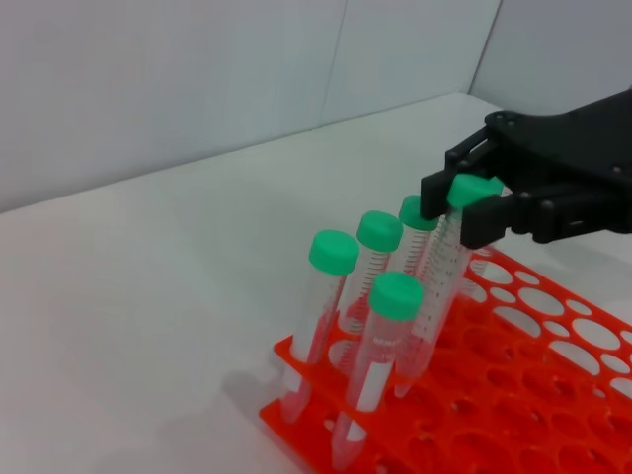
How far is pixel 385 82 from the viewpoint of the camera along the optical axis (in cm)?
76.8

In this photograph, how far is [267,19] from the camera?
549 millimetres

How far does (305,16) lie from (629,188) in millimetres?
423

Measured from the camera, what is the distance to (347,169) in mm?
610

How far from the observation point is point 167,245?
16.87 inches

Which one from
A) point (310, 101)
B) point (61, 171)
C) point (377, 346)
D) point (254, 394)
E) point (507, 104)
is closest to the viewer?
point (377, 346)

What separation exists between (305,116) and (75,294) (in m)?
0.375

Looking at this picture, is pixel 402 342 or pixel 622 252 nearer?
pixel 402 342

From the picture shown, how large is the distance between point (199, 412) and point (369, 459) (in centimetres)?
8.9

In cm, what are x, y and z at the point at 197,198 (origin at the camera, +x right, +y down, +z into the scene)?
(-9.2, -3.3, 49.2)

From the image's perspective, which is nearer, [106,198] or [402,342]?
[402,342]

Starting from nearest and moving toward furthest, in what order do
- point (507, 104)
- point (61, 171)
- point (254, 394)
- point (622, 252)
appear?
point (254, 394), point (61, 171), point (622, 252), point (507, 104)

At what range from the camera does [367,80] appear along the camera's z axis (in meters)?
0.732

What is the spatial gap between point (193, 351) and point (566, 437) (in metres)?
0.199

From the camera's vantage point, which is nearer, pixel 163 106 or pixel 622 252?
pixel 163 106

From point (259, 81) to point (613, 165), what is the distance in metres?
0.397

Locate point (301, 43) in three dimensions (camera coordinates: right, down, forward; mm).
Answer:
(-7, -195, 603)

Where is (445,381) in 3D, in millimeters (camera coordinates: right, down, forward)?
(68, 71, 301)

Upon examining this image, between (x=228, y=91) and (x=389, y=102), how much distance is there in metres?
0.308

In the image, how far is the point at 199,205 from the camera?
485 mm

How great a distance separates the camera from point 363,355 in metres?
0.254

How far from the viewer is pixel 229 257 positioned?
1.424ft

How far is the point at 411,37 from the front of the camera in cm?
76.2
